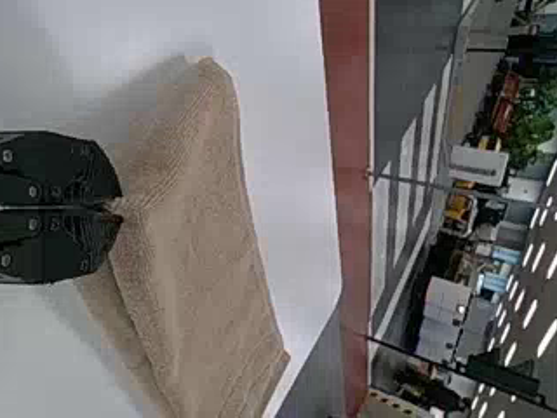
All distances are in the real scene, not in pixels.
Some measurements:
How far would I have to move to get from the spot at (369, 281) to the spot at (181, 37) in a straight line? 4.74 m.
I need the actual distance from the spot at (328, 54) to the spot at (70, 61), not the on-screen one. 2.29 m.
I'm trying to tell which is farther from the camera, the spot at (328, 54) or the spot at (143, 129). The spot at (328, 54).
